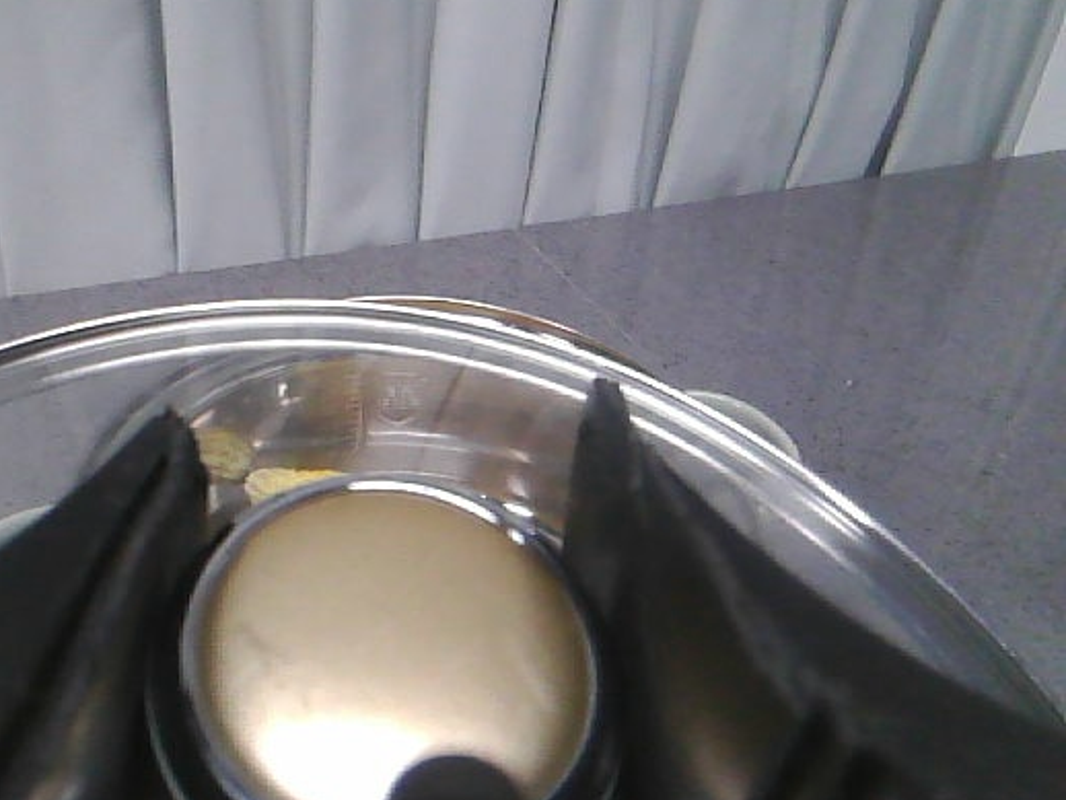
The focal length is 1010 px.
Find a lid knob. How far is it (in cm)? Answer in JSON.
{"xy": [394, 642], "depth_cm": 9.3}
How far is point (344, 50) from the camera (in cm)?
68.9
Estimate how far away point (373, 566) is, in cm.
10.0
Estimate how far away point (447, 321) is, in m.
0.203
